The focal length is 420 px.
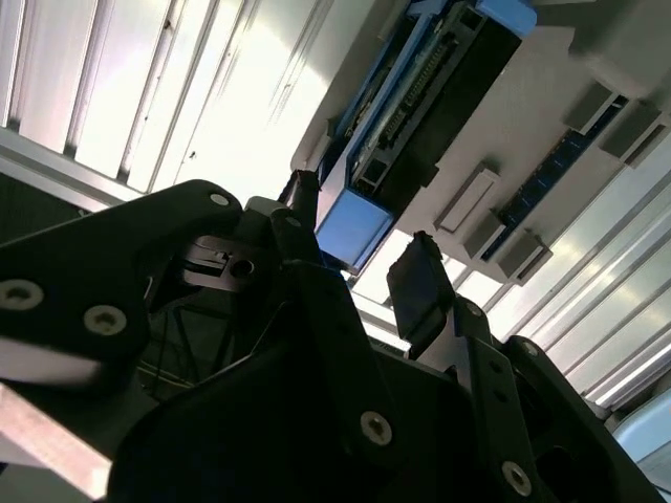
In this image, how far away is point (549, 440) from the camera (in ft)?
0.310

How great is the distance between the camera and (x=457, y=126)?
139 millimetres

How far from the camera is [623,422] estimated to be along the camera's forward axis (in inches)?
16.10

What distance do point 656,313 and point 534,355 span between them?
35.5 cm

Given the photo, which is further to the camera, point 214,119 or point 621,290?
point 621,290

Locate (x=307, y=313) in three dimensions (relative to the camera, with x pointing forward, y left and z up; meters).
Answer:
(0.080, 0.005, -0.012)

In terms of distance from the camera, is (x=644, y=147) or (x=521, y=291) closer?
(x=644, y=147)

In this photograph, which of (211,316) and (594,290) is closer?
(594,290)

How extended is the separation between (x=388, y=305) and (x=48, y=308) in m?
0.329

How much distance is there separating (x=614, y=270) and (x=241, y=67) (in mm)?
340

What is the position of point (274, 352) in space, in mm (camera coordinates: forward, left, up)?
(80, 11, -20)

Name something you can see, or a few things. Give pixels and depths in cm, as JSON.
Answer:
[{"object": "disk", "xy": [419, 116], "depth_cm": 13.8}, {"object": "blue rail", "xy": [350, 234], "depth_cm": 15.6}]

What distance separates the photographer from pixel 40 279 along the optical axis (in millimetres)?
63

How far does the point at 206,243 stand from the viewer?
0.098 metres

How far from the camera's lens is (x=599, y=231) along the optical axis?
0.333m

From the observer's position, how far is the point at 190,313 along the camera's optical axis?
1372 mm

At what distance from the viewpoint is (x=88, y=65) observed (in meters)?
0.276

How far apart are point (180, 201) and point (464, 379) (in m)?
0.075
